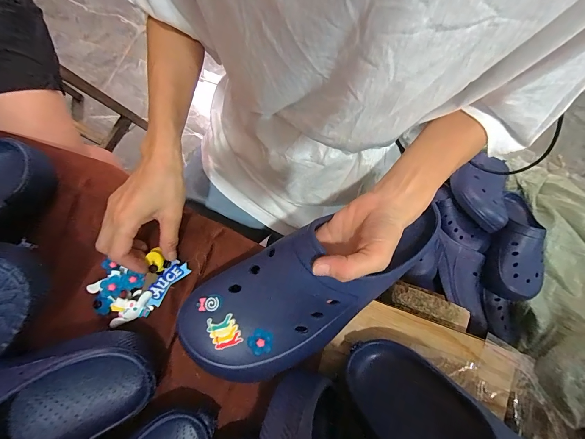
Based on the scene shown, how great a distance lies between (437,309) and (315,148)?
0.868 feet

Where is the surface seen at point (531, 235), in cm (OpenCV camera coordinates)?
(53.0, 3.5, 66.1)

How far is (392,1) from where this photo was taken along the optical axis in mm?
183

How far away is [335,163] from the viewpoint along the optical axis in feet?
1.315

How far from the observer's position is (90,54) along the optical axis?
4.054ft

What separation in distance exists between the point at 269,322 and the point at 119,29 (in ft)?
5.001

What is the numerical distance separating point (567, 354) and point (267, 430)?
2.577ft

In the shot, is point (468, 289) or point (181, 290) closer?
point (181, 290)

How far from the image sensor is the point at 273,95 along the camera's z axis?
31.1cm

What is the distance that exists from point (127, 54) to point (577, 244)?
1.637m

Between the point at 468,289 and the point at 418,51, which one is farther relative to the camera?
the point at 468,289

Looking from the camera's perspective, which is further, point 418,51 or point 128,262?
point 128,262

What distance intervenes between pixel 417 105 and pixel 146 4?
0.306m

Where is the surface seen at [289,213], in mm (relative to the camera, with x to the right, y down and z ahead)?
(-5, -9, 467)

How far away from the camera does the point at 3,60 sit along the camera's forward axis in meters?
0.509

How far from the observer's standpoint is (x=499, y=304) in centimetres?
71.4

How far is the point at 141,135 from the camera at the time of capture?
1.130 m

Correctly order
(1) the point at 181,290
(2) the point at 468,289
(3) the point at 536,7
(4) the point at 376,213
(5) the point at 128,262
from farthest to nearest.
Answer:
(2) the point at 468,289, (1) the point at 181,290, (5) the point at 128,262, (4) the point at 376,213, (3) the point at 536,7

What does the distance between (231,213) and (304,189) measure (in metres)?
0.142

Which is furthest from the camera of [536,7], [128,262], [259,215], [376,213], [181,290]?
[259,215]

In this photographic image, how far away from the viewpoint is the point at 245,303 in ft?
0.945

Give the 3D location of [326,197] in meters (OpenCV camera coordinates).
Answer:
(0.050, -0.033, 0.439)

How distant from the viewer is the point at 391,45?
0.210 m
